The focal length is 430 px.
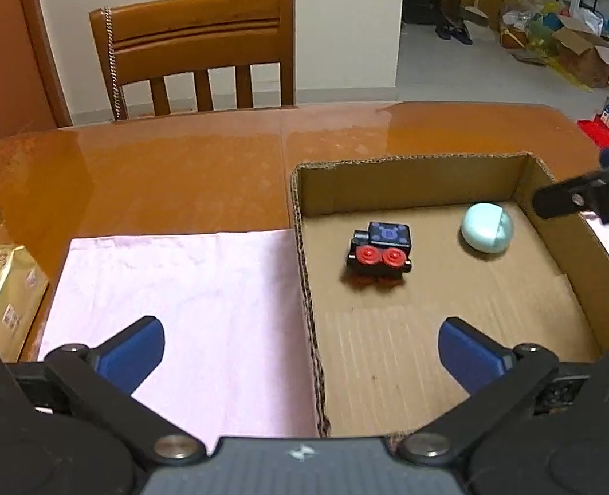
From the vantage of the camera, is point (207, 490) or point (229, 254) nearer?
point (207, 490)

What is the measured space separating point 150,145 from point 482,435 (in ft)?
1.808

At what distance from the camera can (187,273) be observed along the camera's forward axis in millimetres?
381

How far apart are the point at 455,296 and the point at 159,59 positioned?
669 millimetres

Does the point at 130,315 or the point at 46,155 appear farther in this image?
the point at 46,155

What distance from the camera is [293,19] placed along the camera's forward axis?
2.350 feet

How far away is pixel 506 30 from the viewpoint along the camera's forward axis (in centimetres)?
293.0

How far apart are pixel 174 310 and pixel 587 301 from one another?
1.190 ft

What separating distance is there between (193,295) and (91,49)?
2.014 metres

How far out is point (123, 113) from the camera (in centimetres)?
74.2

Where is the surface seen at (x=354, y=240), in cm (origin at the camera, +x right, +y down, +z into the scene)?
(4.2, -0.6, 35.3)

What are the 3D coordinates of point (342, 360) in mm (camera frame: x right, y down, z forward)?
(28, 83, 306)

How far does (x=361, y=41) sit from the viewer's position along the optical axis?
1.949 m

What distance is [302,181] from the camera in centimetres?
38.2

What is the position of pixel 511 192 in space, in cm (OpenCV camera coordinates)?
(22.6, -5.7, 42.3)

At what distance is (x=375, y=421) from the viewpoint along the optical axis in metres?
0.273

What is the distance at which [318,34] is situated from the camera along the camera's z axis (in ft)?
6.230

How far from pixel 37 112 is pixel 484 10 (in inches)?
137.95

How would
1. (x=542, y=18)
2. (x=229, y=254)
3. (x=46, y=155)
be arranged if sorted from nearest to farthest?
1. (x=229, y=254)
2. (x=46, y=155)
3. (x=542, y=18)

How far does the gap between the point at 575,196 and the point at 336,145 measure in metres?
0.379

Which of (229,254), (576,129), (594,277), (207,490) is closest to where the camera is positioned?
(207,490)

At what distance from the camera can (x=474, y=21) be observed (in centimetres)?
313.5

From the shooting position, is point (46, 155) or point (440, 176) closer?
point (440, 176)
